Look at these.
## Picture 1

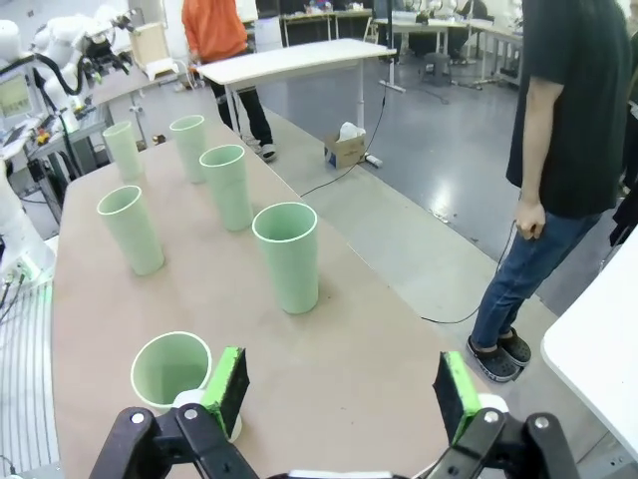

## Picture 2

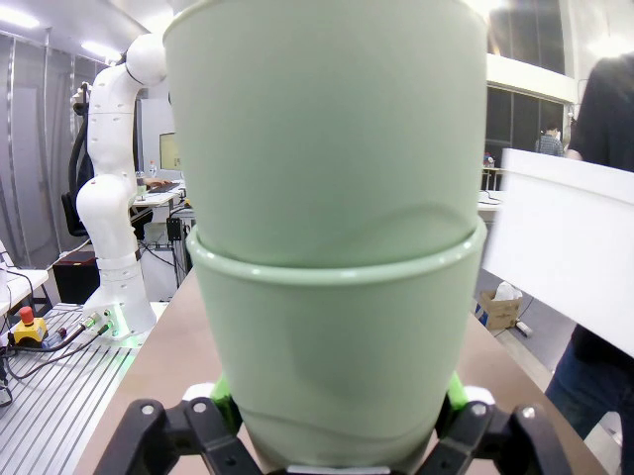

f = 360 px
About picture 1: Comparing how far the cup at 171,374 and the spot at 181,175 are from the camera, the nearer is the cup at 171,374.
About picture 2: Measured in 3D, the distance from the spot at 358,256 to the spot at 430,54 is 0.04 m.
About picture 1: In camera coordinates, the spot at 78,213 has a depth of 0.88 m.
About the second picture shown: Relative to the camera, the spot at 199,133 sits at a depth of 0.07 m.
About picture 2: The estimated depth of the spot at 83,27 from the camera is 2.64 m.
